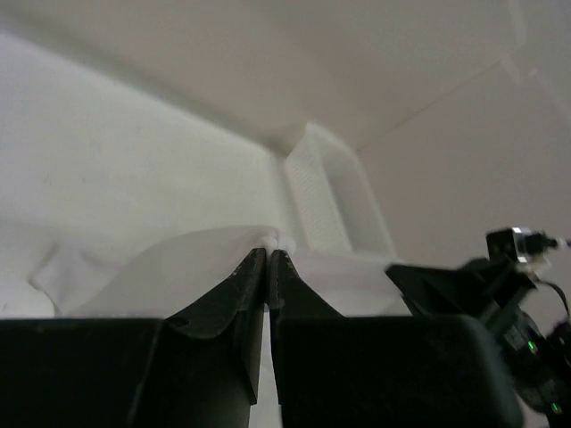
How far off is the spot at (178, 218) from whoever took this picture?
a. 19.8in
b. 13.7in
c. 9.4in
a
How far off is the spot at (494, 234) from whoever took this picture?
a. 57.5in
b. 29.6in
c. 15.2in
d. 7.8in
c
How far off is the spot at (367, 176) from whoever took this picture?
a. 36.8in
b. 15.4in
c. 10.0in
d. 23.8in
a
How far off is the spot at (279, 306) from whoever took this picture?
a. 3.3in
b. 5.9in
a
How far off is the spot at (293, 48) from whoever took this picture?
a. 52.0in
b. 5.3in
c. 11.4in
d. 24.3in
d
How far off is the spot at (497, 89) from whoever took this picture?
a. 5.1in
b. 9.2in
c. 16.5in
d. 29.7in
d
